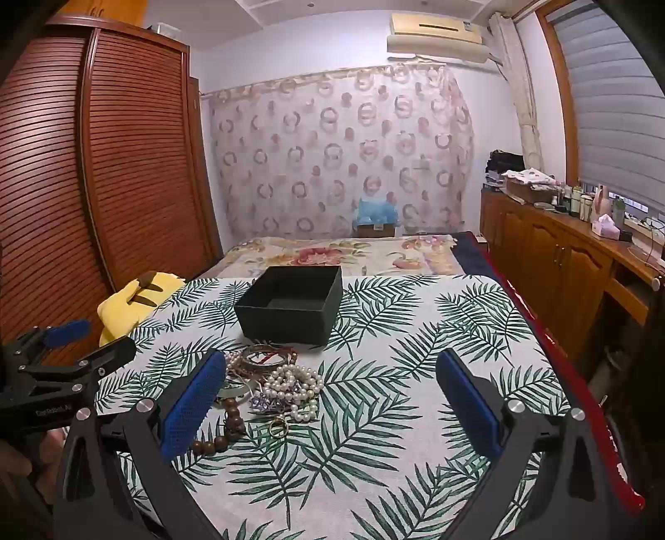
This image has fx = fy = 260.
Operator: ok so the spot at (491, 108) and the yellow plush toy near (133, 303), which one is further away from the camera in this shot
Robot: The spot at (491, 108).
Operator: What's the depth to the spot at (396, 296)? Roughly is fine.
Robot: Roughly 42 cm.
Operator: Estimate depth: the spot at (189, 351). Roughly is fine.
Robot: Roughly 34 cm.
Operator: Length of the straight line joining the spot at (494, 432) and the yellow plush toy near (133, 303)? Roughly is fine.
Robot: Roughly 87 cm.
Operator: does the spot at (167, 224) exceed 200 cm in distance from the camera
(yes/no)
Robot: No.
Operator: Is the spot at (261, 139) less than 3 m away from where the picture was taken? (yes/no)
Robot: Yes.
